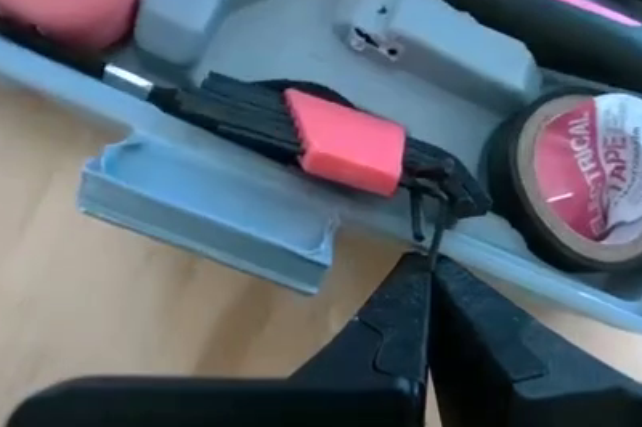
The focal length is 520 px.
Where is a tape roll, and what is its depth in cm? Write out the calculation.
Position in the image: (591, 170)
Edge pixels: (575, 268), (583, 91)
Span in pixels = sqrt((583 - 575)^2 + (268 - 91)^2) = 177 px
Real span: about 4.2 cm
Depth = focal length * real span / span in pixels = 520 * 4.2 / 177 = 12.3 cm
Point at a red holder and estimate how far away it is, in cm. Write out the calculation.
Position in the image: (325, 137)
Edge pixels: (298, 130), (401, 164)
Span in pixels = sqrt((401 - 298)^2 + (164 - 130)^2) = 108 px
Real span: about 1.9 cm
Depth = focal length * real span / span in pixels = 520 * 1.9 / 108 = 9.1 cm
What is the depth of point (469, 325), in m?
0.07
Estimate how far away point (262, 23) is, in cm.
12.2
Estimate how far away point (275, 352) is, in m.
0.12
